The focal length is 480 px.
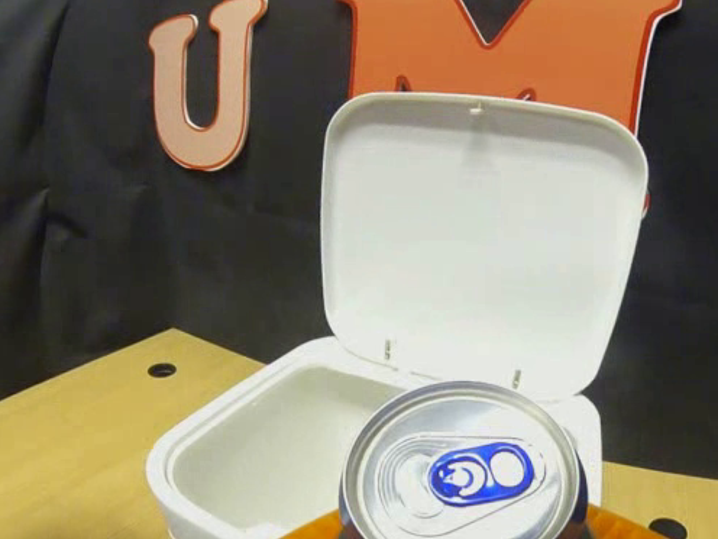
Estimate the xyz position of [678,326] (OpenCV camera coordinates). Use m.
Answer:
(0.295, 0.056, 0.353)

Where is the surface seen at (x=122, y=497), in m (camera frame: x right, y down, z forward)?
(-0.277, 0.264, 0.399)

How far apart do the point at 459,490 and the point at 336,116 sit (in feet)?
0.77

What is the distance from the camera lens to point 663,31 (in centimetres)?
26.8

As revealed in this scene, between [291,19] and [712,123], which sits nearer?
[712,123]

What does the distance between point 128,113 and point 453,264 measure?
681 mm

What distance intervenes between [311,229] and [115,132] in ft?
1.55

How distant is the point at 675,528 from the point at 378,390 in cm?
39.4

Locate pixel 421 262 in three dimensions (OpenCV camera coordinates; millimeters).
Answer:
(38, -5, 276)

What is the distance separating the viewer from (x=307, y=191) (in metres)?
0.50

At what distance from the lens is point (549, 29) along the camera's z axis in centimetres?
31.0

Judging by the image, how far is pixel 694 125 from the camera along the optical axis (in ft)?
0.94

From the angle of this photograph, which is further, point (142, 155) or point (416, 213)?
point (142, 155)

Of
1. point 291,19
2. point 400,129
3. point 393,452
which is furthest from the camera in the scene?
point 291,19

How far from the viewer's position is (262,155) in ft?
1.71

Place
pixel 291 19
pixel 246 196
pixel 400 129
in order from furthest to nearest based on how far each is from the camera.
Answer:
pixel 246 196
pixel 291 19
pixel 400 129

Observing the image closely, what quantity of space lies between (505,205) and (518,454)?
0.17 metres

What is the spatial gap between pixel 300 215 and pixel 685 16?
448mm

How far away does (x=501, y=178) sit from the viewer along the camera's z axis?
23.8 centimetres

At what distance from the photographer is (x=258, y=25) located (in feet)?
1.52

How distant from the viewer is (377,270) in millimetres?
291

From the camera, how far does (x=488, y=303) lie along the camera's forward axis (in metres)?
0.27
